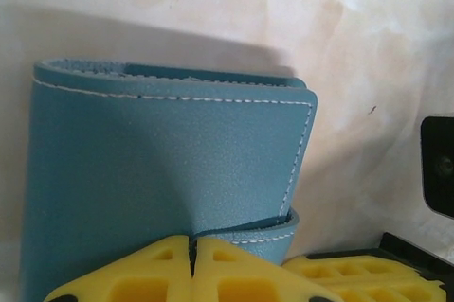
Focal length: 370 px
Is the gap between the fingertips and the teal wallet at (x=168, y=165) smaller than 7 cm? Yes
